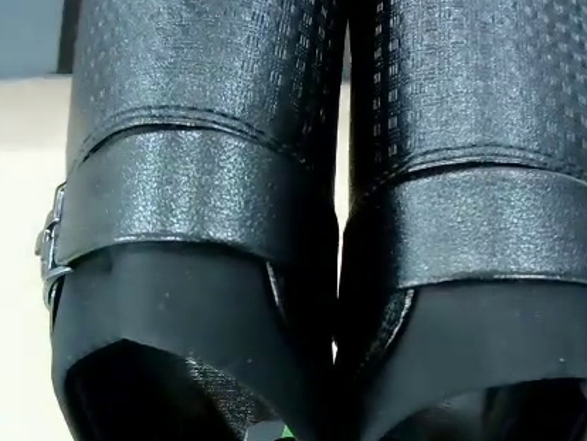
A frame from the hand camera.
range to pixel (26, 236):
43.4 cm
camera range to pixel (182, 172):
12.2 cm
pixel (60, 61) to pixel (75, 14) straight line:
4.2 cm
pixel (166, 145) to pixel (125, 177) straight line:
1.3 cm
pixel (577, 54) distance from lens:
13.0 cm
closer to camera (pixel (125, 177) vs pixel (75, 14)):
pixel (125, 177)
